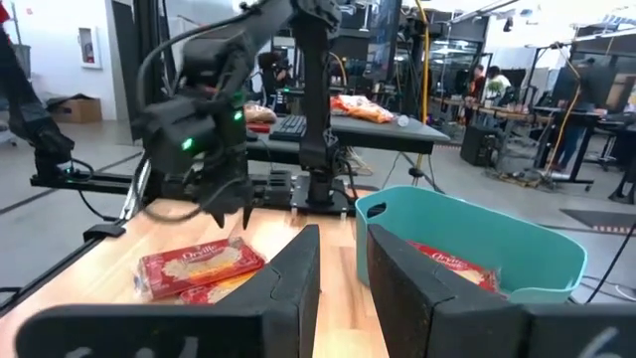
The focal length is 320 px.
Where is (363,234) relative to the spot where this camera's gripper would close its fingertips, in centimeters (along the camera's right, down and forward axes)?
(5.8, 5.8, 35.1)

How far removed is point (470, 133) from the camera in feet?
15.49

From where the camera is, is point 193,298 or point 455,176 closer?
point 193,298

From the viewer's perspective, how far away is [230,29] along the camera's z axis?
403mm

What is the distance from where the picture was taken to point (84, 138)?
149.81 inches

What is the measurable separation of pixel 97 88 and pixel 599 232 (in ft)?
19.55

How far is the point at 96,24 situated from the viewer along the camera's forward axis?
164.23 inches

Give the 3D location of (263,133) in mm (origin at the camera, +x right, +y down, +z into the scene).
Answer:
(-182, -167, 1133)

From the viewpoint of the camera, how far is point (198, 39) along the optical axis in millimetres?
398

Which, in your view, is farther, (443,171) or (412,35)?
(443,171)

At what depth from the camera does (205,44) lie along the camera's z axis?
38.5 cm

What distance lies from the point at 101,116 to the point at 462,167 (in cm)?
511.3

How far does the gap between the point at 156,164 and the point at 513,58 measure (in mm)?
5701

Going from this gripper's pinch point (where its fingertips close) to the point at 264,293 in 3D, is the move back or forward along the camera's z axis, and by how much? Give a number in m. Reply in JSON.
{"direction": "back", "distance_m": 0.048}

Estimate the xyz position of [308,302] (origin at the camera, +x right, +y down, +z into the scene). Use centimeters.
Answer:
(-0.2, 2.7, 7.1)

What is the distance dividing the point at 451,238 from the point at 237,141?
373 millimetres

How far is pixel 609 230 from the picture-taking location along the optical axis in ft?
9.02

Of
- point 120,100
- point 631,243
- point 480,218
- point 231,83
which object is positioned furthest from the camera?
point 120,100

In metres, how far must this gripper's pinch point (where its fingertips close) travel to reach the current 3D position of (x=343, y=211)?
0.60

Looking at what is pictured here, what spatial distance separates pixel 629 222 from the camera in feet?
9.71

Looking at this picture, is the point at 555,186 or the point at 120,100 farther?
the point at 120,100

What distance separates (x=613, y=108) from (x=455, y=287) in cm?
507.5

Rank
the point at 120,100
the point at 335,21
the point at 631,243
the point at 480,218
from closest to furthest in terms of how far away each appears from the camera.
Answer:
the point at 480,218
the point at 335,21
the point at 631,243
the point at 120,100

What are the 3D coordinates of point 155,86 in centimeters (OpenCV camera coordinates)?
(-31.5, -18.7, 62.8)

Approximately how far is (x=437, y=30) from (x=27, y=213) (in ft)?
9.24

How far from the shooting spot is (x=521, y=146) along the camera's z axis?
4.76m

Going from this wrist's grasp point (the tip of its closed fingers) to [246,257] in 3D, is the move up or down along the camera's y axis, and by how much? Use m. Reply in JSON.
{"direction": "down", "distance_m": 0.101}
